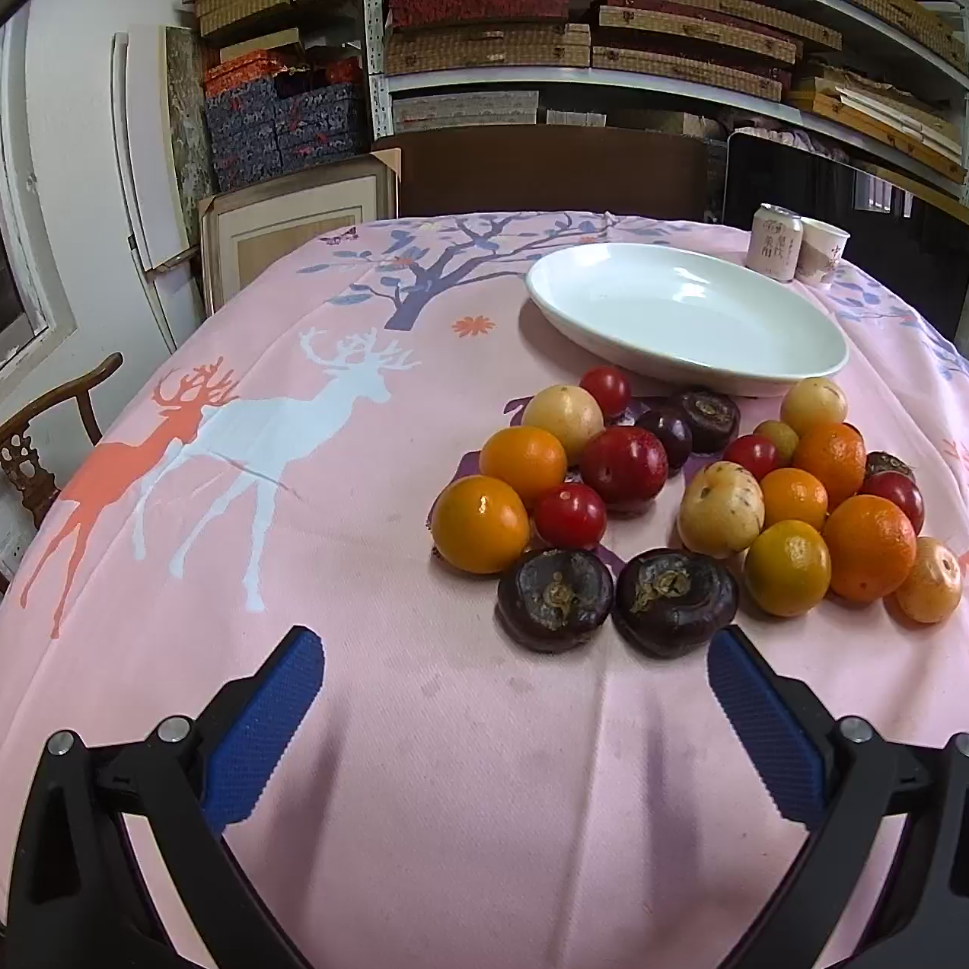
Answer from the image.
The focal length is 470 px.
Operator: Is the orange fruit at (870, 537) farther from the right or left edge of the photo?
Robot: left
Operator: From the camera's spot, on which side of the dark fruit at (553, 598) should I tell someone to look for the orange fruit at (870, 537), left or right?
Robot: right
